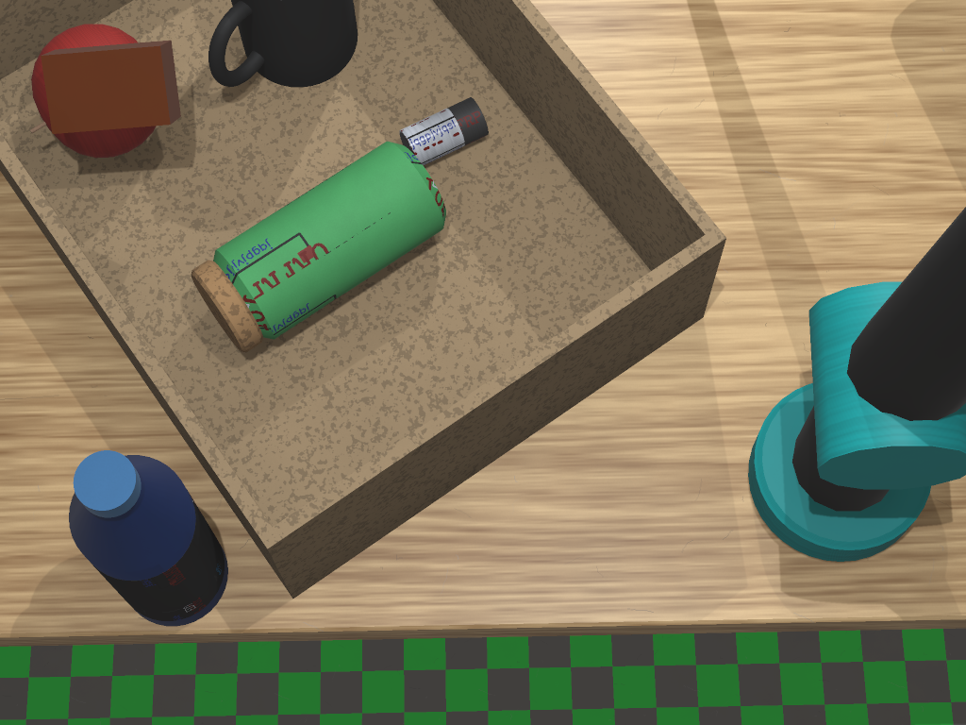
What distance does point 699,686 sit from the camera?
176.9cm

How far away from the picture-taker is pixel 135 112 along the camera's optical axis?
1024mm

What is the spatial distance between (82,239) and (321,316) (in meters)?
0.159

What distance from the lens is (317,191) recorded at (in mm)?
1055

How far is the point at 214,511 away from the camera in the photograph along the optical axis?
41.32 inches

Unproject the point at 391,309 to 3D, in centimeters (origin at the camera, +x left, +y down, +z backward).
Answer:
(5.6, -3.3, -108.9)

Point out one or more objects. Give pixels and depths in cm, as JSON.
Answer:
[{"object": "mug", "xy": [286, 41], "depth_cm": 108.6}, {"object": "jar", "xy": [321, 245], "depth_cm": 103.7}]

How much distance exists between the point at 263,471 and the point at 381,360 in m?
0.098

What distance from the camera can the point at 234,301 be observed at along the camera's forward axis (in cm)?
102.8

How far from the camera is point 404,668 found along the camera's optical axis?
5.834ft

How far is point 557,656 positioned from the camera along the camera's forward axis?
70.12 inches

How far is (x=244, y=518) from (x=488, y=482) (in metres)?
0.167

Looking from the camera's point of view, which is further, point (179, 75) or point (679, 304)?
point (179, 75)

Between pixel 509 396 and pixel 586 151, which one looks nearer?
pixel 509 396

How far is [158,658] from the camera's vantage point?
1.784m

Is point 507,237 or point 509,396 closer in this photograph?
point 509,396

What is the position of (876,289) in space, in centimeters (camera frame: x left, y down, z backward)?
(-19.4, -3.6, -87.8)

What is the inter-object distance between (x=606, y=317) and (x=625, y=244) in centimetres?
15.2
